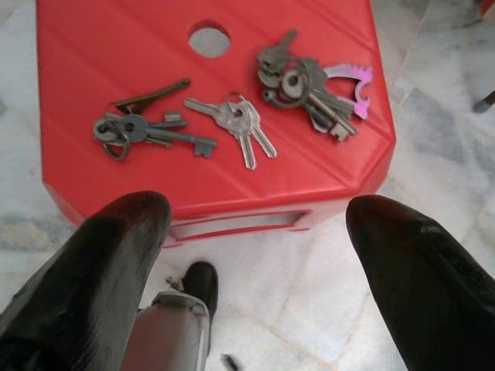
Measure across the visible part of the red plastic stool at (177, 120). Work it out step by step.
Physical size ~ 27.1 cm
Endpoints: (40, 120), (393, 120)
Size in pixels = 393 - 40 = 353 px
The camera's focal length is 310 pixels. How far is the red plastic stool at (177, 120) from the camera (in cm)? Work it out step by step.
Distance from the camera = focal length * physical size / size in pixels = 310 * 27.1 / 353 = 23.8 cm
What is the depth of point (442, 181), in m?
0.673
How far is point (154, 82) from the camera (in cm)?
23.9
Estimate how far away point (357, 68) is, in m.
0.239
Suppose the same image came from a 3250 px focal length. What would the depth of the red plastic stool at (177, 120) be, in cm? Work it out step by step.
Distance from the camera = focal length * physical size / size in pixels = 3250 * 27.1 / 353 = 249.5 cm
